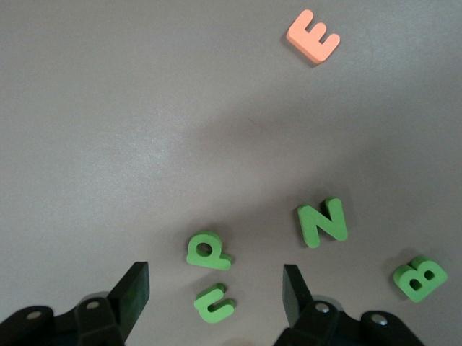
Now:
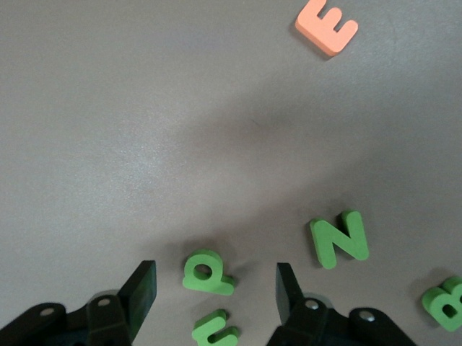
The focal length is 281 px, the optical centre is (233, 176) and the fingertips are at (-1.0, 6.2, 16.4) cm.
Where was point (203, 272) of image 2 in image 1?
[204, 250]
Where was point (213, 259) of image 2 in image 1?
[213, 238]
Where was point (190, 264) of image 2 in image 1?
[193, 243]
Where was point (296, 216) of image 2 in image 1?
[285, 202]
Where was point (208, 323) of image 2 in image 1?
[208, 294]
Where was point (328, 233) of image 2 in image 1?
[313, 217]
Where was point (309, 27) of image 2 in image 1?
[298, 39]
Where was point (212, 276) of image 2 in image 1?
[212, 253]
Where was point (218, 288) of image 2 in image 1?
[217, 264]
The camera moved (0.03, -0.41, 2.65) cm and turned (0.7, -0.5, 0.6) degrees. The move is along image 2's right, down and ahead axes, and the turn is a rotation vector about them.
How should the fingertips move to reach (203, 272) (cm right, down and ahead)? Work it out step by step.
Same point in image 1: (204, 250)
Lens distortion: small
Without the rotation = (204, 250) rotated by (-0.7, 0.5, -0.6) degrees = (207, 254)
Shift in y = 254 - 272 = -18 px
Pixels from centre = 254 - 176 = 78 px
Depth = (focal length * move down - pixels from centre * move ahead) / shift = (281 * (-0.41) - 78 * 2.65) / (-18) = (-115.21 - 206.7) / (-18) = -321.91 / (-18) = 17.9 cm
Right of the camera = (x - centre x) * depth / focal length = (203 - 233) * 17.9 / 281 = -1.9 cm
Down from the camera = (y - centre y) * depth / focal length = (272 - 176) * 17.9 / 281 = 6.1 cm
From the fingertips = (right, down, depth) - fingertips = (-1.9, 6.1, 17.9) - (-1.0, 6.2, 16.4) = (-0.9, -0.1, 1.5) cm
Is that point where the fingertips would close? maybe
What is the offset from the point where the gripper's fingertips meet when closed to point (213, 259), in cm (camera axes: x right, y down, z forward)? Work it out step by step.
Same point in image 1: (213, 238)
Lens distortion: small
Without the rotation = (213, 238) rotated by (-0.7, 0.5, -0.6) degrees = (216, 242)
Shift in y = 242 - 259 = -17 px
Pixels from centre = 242 - 176 = 66 px
Depth = (focal length * move down - pixels from centre * move ahead) / shift = (281 * (-0.41) - 66 * 2.65) / (-17) = (-115.21 - 174.9) / (-17) = -290.11 / (-17) = 17.1 cm
Right of the camera = (x - centre x) * depth / focal length = (213 - 233) * 17.1 / 281 = -1.2 cm
Down from the camera = (y - centre y) * depth / focal length = (259 - 176) * 17.1 / 281 = 5.1 cm
From the fingertips = (right, down, depth) - fingertips = (-1.2, 5.1, 17.1) - (-1.0, 6.2, 16.4) = (-0.2, -1.1, 0.7) cm
Is that point where the fingertips would close? maybe
